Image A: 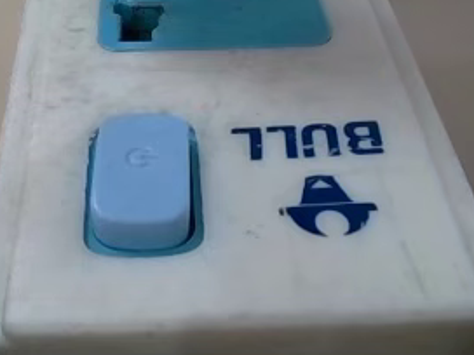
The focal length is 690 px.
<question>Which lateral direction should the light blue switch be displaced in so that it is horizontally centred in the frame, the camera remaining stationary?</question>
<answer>right</answer>
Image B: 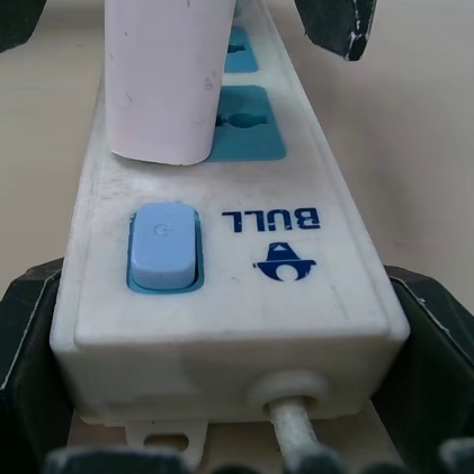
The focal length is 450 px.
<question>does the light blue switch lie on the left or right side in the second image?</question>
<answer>left</answer>
